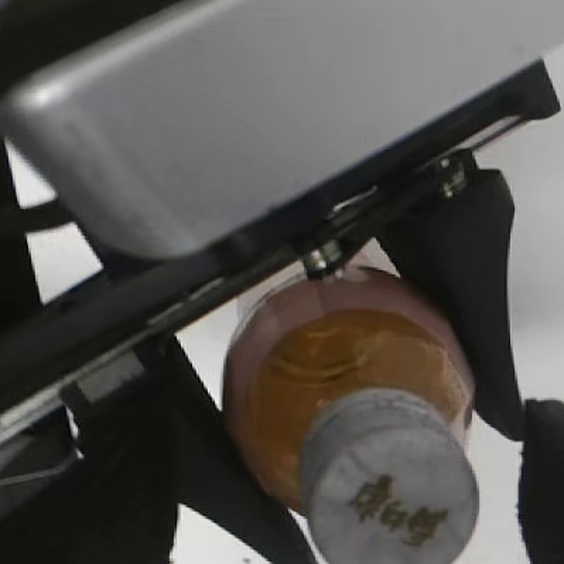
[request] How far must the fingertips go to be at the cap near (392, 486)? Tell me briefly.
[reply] The cap near (392, 486) is located 12 mm from the end effector's fingertips.
